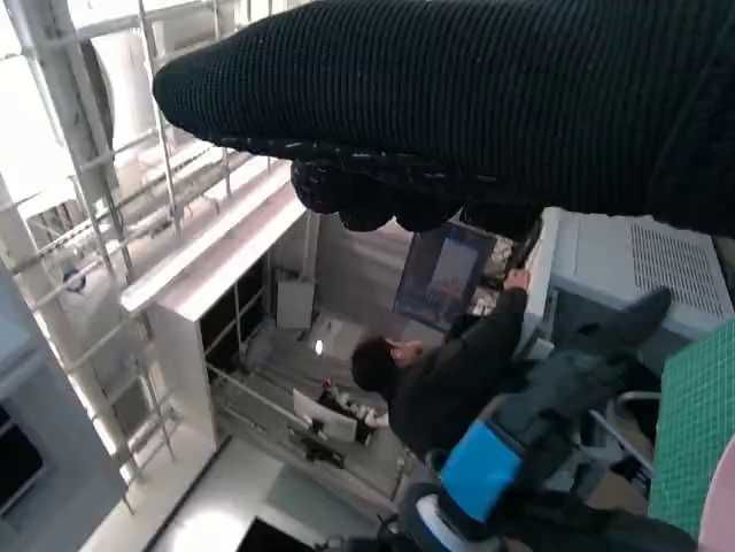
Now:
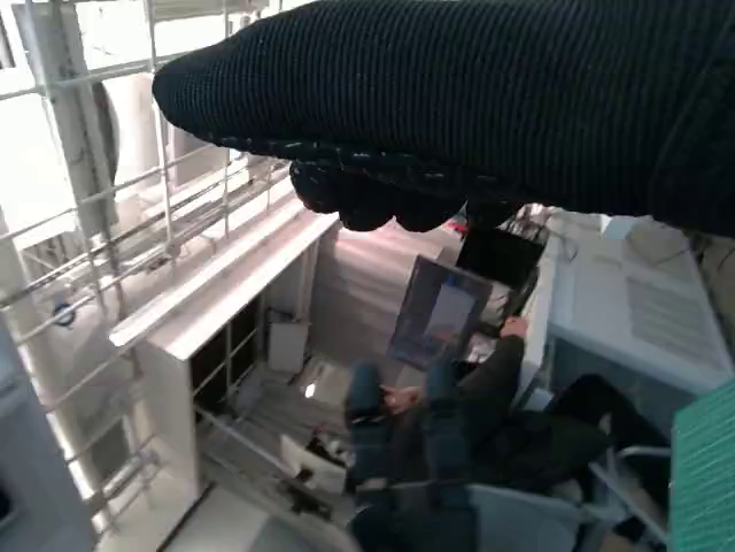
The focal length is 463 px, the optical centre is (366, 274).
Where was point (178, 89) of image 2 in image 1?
on the gripper
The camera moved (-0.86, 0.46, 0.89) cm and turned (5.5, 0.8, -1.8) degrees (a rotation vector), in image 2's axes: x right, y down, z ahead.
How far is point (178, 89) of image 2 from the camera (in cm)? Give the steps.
Match in image 1: it moves with the camera, so can't triangulate
Depth by eye ≈ 7.5 cm
